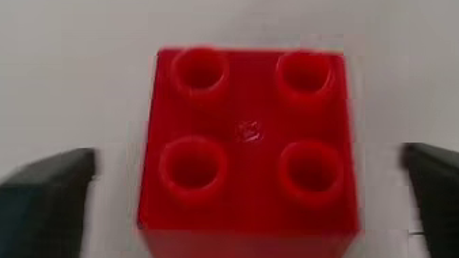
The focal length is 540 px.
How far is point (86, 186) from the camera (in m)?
0.10
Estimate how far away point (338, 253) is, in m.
0.09
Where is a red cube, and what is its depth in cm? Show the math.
Pixel: (249, 166)
Endpoints: (143, 166), (355, 174)
Size in pixels = √((355 − 143)² + (174 − 166)²) = 212 px
Real size ≈ 3.6 cm
Distance = focal length × real size / size in pixels = 540 × 3.6 / 212 = 9.2 cm
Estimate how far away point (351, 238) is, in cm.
8.8
